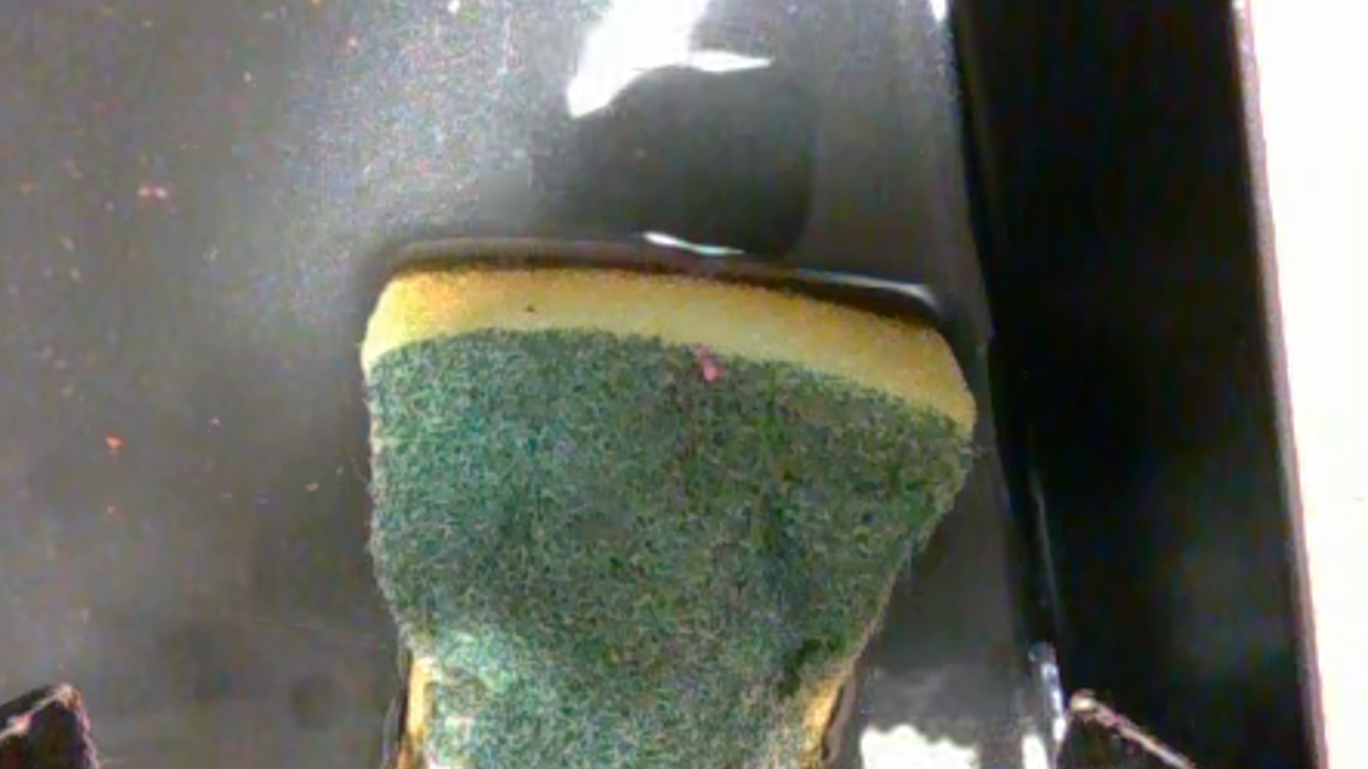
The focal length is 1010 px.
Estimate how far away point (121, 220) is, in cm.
11.5
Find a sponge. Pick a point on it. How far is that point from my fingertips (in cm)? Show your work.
Where the fingertips would meet: pixel (566, 744), depth ≈ 9.5 cm
Sponge: pixel (671, 443), depth ≈ 9.1 cm
Forward = object depth - fingertip depth = 9.1 - 9.5 = -0.4 cm
Right of the fingertips ≈ 1.0 cm
Down from the fingertips ≈ -2.9 cm
Distance = √(forward² + right² + down²) = √((-0.4)² + 1.0² + (-2.9)²) = 3.1 cm
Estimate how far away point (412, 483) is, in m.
0.095
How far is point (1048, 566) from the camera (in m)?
0.113
